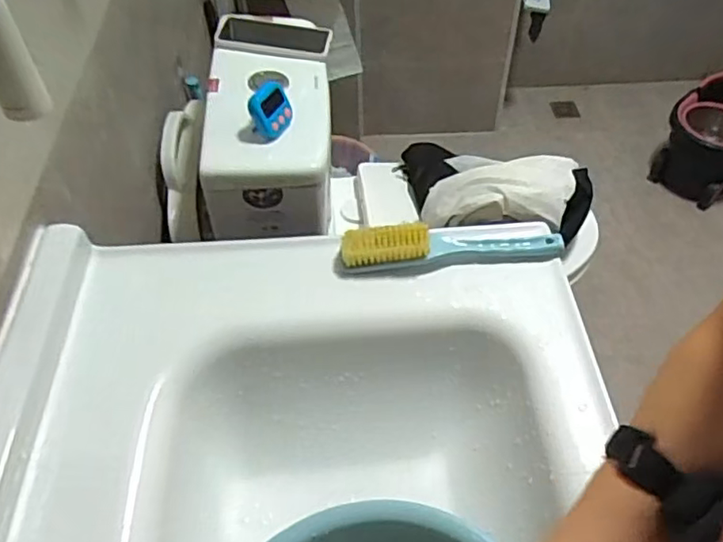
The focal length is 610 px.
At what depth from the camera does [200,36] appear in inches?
50.57

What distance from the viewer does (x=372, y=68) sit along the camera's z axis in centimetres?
170.2

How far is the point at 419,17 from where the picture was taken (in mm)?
1715

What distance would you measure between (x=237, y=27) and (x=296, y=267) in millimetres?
533

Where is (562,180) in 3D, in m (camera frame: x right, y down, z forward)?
(0.359, -0.161, 1.034)

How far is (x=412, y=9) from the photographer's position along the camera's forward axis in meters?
1.685

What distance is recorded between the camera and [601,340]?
5.039 ft

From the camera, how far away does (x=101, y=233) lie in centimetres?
70.6

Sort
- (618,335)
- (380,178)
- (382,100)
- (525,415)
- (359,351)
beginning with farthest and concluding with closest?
(382,100), (618,335), (380,178), (359,351), (525,415)

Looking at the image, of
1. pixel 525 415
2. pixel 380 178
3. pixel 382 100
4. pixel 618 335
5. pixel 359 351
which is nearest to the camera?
pixel 525 415

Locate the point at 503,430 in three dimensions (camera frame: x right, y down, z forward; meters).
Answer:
(0.140, 0.154, 0.581)

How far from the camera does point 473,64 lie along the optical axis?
1915 mm

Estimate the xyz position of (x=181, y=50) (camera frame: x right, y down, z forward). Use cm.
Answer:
(-32.0, -40.5, 115.1)

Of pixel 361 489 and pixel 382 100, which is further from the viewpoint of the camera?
pixel 382 100

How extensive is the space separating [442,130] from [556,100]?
51.0 cm

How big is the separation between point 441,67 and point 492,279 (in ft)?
4.570

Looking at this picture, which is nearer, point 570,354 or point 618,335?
point 570,354

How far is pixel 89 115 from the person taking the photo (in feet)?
2.395

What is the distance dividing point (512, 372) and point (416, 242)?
15.6 centimetres

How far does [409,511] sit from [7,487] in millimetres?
314

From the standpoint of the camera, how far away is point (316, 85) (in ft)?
2.885

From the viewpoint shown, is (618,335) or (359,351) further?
(618,335)

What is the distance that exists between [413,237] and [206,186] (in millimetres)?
303
